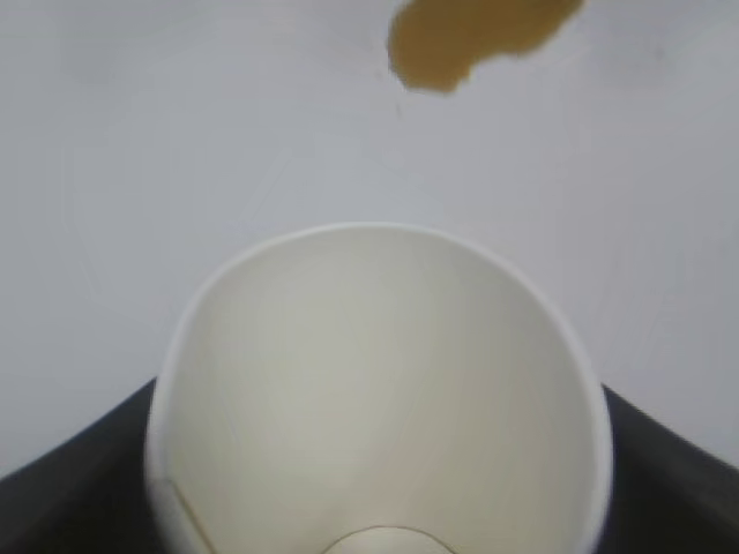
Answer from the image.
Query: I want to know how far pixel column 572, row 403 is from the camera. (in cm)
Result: It's roughly 9.9 cm from the lens.
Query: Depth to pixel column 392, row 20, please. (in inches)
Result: Looks like 8.3 in.
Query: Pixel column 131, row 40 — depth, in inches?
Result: Roughly 9.3 in.
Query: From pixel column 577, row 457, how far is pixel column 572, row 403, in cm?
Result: I'd say 0.9 cm.
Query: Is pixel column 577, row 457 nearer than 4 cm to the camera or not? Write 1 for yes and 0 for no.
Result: 0
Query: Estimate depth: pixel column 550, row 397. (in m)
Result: 0.108 m.
